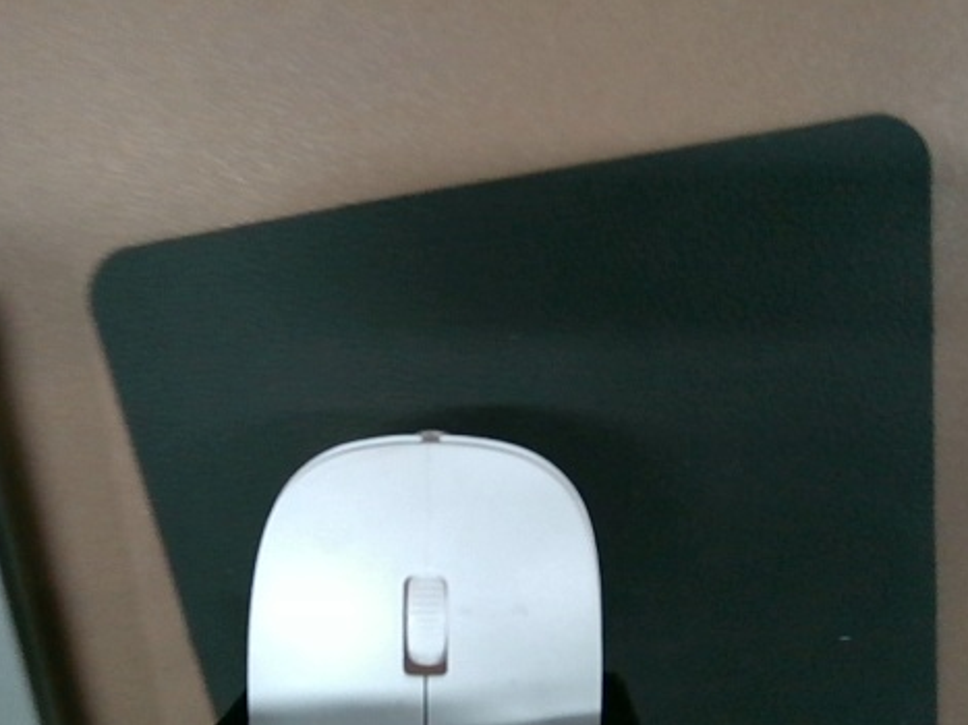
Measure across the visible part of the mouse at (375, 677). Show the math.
True size ≈ 5.6 cm
Endpoints: (247, 677), (602, 677)
Size in the image = 602 − 247 = 355 px
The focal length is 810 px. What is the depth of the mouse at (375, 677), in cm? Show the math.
Distance = focal length × true size ÷ size in the image = 810 × 5.6 ÷ 355 = 12.8 cm
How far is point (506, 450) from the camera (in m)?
0.128
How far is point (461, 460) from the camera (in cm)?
12.7
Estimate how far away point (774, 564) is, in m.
0.170
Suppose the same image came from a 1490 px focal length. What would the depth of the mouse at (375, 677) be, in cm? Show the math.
Distance = focal length × true size ÷ size in the image = 1490 × 5.6 ÷ 355 = 23.5 cm
